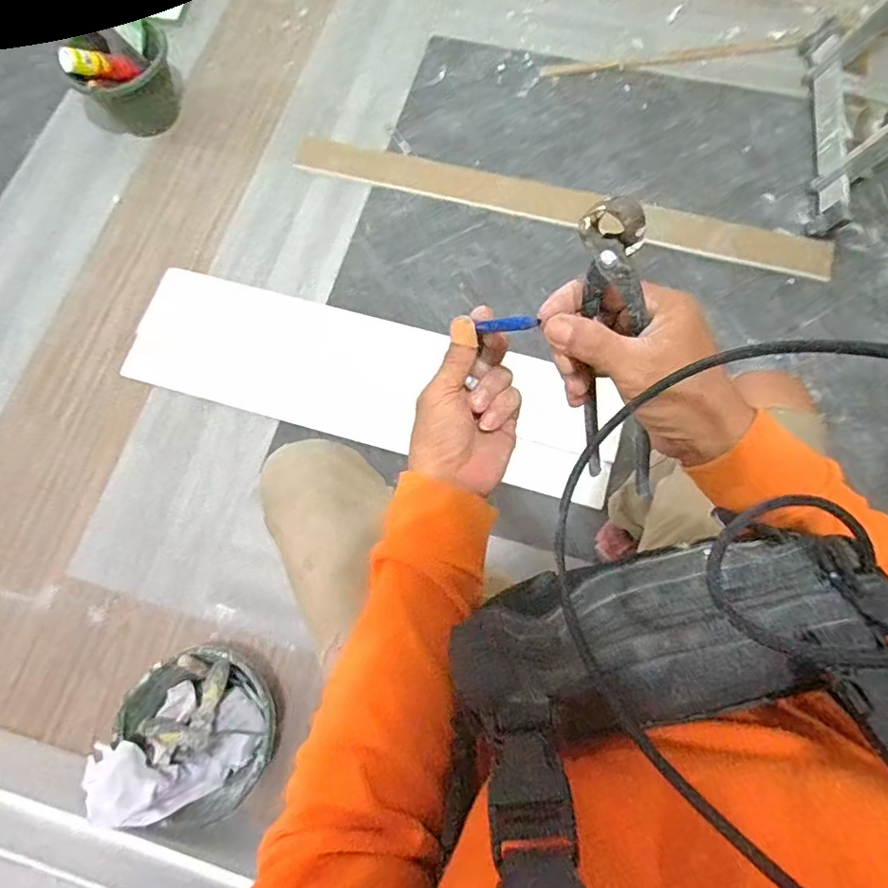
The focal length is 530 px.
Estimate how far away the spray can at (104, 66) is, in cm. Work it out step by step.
Edges: (58, 59), (141, 71)
Real size ≈ 19.7 cm
Apparent size = √((141 - 58)² + (71 - 59)²) = 84 px
Depth = focal length × real size / apparent size = 530 × 19.7 / 84 = 124.3 cm
